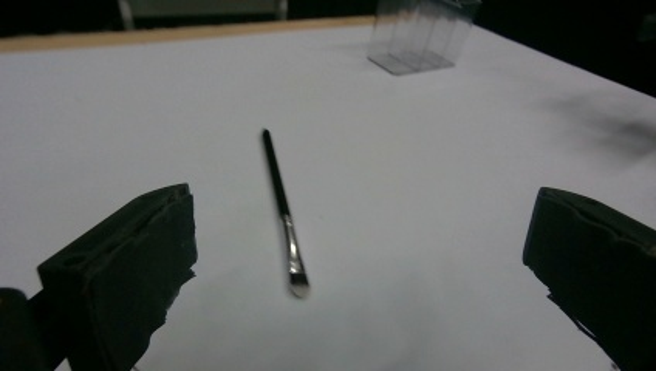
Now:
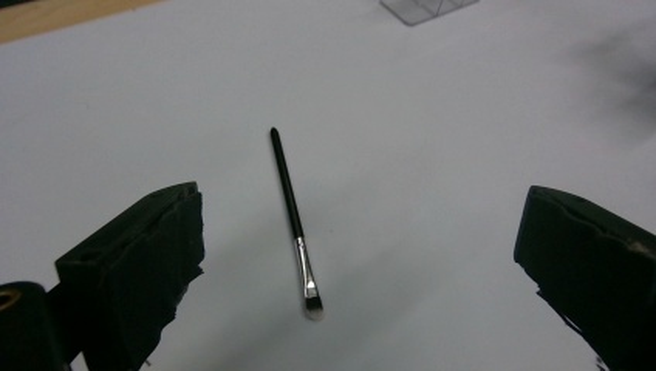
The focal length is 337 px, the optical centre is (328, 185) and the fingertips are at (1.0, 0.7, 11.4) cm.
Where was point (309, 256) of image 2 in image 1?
[295, 235]
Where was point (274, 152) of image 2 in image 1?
[265, 149]
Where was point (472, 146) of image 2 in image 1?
[458, 163]
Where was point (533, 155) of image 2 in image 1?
[518, 174]
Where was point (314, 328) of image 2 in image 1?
[299, 306]
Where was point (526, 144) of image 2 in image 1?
[511, 165]
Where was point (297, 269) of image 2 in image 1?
[282, 247]
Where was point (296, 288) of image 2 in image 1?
[280, 264]
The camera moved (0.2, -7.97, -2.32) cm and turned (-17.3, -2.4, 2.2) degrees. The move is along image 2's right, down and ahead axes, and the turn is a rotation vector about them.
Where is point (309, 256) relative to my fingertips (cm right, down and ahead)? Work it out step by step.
In image 1: (295, 235)
Lens distortion: small
With the camera's turn undone = (295, 235) rotated by (17.3, 2.4, -2.2) degrees = (309, 133)
Parallax in y = 133 − 256 = -123 px
Pixels from centre = 133 − 185 = -52 px
Depth = (focal length × move down − pixels from centre × move ahead) / parallax = (337 × (-7.97) − (-52) × (-2.32)) / (-123) = (-2685.89 − 120.64) / (-123) = -2806.53 / (-123) = 22.8 cm
Right of the camera = (x − centre x) × depth / focal length = (309 − 328) × 22.8 / 337 = -1.3 cm
Down from the camera = (y − centre y) × depth / focal length = (256 − 185) × 22.8 / 337 = 4.8 cm
Offset = (right, down, depth) − fingertips = (-1.3, 4.8, 22.8) − (1.0, 0.7, 11.4) = (-2.3, 4.1, 11.4) cm
If I closed now, would that point be between the fingertips? no
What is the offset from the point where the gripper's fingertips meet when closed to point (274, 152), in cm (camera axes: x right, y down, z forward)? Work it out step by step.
In image 1: (265, 149)
Lens distortion: small
With the camera's turn undone = (265, 149) rotated by (17.3, 2.4, -2.2) degrees = (272, 42)
Parallax in y = 42 − 152 = -110 px
Pixels from centre = 42 − 185 = -143 px
Depth = (focal length × move down − pixels from centre × move ahead) / parallax = (337 × (-7.97) − (-143) × (-2.32)) / (-110) = (-2685.89 − 331.76) / (-110) = -3017.65 / (-110) = 27.4 cm
Right of the camera = (x − centre x) × depth / focal length = (274 − 328) × 27.4 / 337 = -4.4 cm
Down from the camera = (y − centre y) × depth / focal length = (152 − 185) × 27.4 / 337 = -2.7 cm
Offset = (right, down, depth) − fingertips = (-4.4, -2.7, 27.4) − (1.0, 0.7, 11.4) = (-5.4, -3.4, 16.0) cm
If I closed now, would that point be between the fingertips? no
